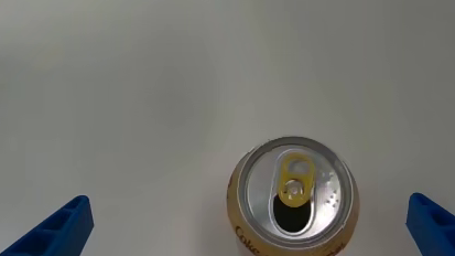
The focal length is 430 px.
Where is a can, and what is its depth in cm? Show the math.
Position in the image: (290, 203)
Opposite edges: (232, 228), (353, 179)
Size in pixels = √((353 - 232)² + (228 - 179)²) = 131 px
Actual size ≈ 6.2 cm
Depth = focal length · actual size / size in pixels = 430 · 6.2 / 131 = 20.4 cm
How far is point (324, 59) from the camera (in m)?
0.391
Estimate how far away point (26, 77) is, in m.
0.389
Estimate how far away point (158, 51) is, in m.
0.400
